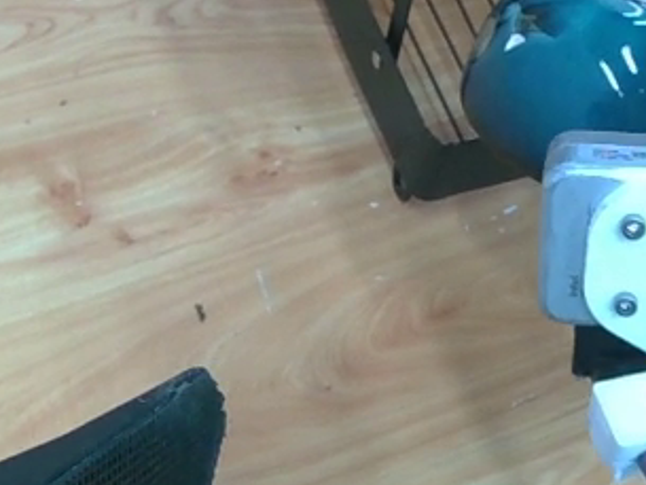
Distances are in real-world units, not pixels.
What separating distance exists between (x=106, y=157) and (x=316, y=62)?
118 mm

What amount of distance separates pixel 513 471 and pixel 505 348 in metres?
0.06

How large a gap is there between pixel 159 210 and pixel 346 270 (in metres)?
0.09

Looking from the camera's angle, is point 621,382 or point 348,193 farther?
point 348,193

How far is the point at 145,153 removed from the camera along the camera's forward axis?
45.6 cm

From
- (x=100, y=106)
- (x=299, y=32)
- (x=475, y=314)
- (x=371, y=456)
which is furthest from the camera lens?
(x=299, y=32)

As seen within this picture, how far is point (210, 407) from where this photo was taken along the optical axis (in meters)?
0.15

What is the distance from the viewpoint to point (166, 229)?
0.44 meters

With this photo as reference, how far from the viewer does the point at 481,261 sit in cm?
44.8

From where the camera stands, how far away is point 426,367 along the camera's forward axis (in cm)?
41.9

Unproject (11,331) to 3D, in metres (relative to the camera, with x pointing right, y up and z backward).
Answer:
(-0.127, -0.038, -0.408)

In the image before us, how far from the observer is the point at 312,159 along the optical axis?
0.46 meters

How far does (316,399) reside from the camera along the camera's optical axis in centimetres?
40.7

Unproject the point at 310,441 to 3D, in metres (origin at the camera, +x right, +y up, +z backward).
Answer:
(-0.004, -0.086, -0.398)

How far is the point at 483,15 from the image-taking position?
522 millimetres

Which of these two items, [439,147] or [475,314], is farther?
[475,314]

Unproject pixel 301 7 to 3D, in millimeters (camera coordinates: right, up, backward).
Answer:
(-9, 127, -509)

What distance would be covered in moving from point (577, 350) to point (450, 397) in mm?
206

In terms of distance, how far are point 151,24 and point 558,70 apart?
248 millimetres

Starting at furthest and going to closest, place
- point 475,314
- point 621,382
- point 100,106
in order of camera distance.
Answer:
point 100,106 > point 475,314 > point 621,382

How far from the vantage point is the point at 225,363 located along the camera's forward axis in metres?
0.41

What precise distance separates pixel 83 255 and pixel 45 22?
131 mm

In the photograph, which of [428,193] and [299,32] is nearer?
[428,193]
